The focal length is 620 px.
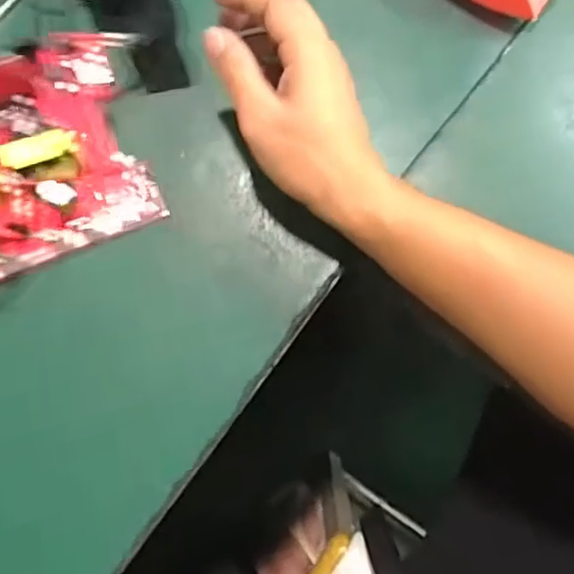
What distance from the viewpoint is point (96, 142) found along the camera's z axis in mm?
374

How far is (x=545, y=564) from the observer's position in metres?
0.51

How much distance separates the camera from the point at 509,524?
521 millimetres

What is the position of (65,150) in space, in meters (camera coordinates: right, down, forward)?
(-0.123, -0.079, 0.347)

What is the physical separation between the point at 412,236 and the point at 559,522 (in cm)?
31.0

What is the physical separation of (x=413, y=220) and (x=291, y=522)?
2.336 feet

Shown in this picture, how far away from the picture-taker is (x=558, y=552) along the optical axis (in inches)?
19.86

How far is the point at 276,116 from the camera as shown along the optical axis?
30.4 centimetres

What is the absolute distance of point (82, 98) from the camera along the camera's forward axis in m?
0.37

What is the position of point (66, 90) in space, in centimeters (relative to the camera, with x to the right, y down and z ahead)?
(-13.5, -12.2, 37.2)

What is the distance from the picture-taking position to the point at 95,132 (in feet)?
1.23

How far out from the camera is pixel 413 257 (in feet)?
1.03

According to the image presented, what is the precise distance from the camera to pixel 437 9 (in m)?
0.38

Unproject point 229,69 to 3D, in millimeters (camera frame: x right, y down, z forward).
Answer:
(-31, -116, 312)
